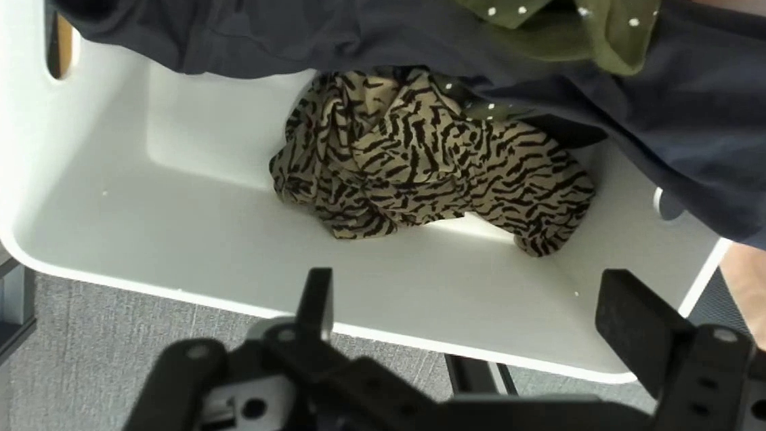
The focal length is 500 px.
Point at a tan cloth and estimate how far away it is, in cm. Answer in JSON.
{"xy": [426, 164], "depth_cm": 33.9}
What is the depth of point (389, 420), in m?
0.081
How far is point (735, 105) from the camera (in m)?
0.240
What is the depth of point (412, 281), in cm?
35.5
